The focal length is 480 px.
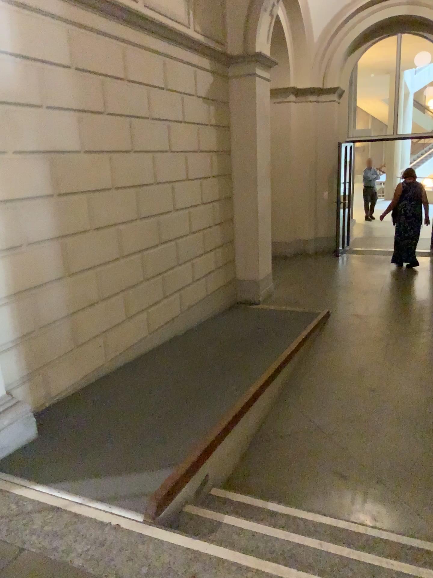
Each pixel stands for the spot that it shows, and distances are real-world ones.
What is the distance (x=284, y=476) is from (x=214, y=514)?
2.61 ft

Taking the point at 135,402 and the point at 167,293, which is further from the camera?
the point at 167,293

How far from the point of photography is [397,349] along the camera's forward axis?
476cm

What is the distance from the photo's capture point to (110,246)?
3869mm

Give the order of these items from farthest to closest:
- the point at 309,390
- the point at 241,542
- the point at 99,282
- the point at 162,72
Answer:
the point at 162,72, the point at 309,390, the point at 99,282, the point at 241,542

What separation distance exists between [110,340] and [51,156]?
60.6 inches

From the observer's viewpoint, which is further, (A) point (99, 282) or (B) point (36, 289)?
(A) point (99, 282)

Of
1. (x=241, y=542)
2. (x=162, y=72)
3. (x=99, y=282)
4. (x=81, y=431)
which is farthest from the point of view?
(x=162, y=72)

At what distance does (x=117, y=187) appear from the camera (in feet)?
12.8

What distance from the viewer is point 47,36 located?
311 cm

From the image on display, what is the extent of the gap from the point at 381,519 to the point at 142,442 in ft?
4.49

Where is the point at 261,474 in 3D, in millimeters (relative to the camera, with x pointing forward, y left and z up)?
(3010, -277, -1169)

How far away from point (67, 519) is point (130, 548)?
364 mm

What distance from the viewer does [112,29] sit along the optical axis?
373 cm

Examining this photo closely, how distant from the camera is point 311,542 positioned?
7.07 feet

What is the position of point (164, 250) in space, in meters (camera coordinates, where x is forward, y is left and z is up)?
(4.67, 0.51, 0.36)

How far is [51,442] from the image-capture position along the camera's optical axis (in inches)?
111

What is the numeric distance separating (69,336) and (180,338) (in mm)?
1534

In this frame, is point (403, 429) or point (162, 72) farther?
point (162, 72)

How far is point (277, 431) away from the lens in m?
3.49

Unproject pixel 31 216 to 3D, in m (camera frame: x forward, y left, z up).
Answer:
(3.05, 1.18, 0.45)

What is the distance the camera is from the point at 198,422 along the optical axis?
3.06m

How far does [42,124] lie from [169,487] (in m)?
2.34
